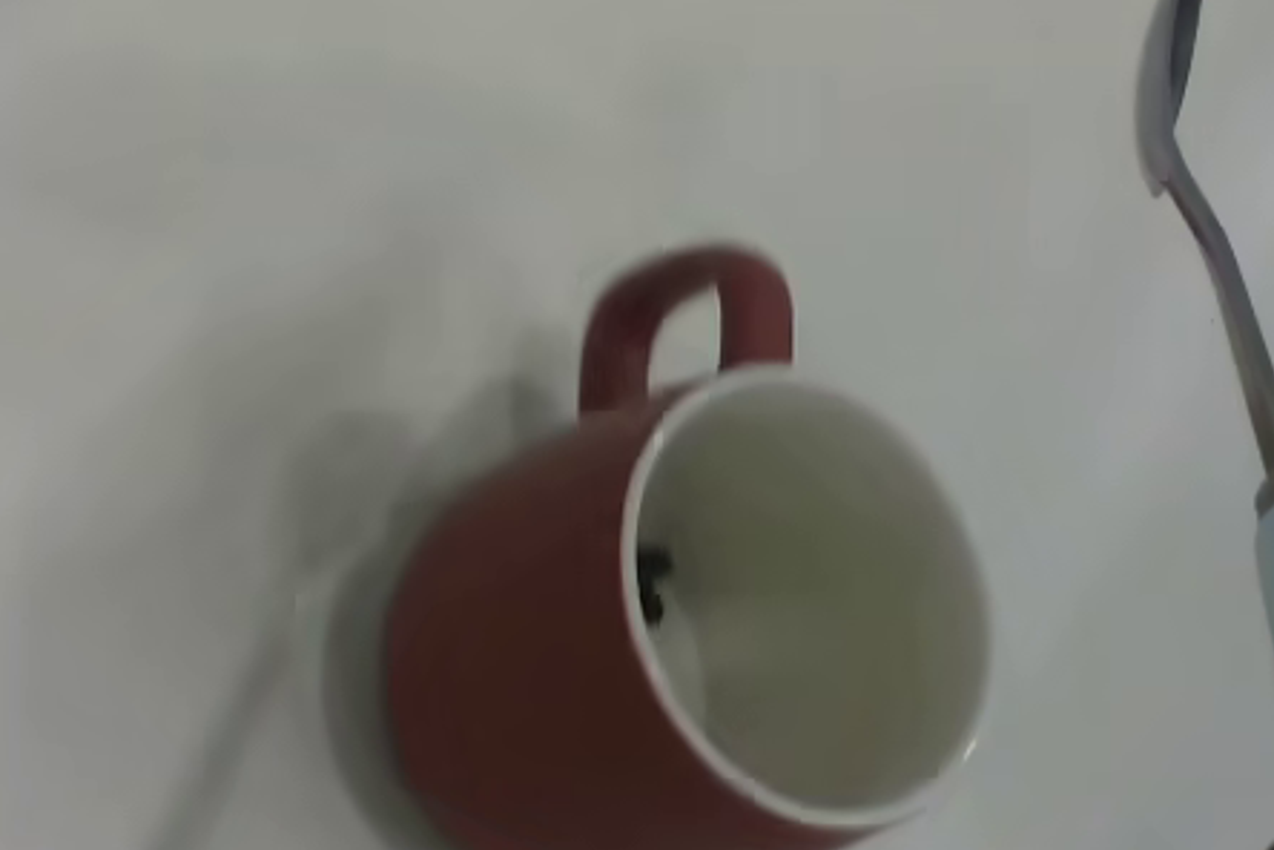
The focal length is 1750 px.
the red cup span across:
112 millimetres.
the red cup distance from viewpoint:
376 millimetres.
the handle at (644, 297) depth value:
354 millimetres.
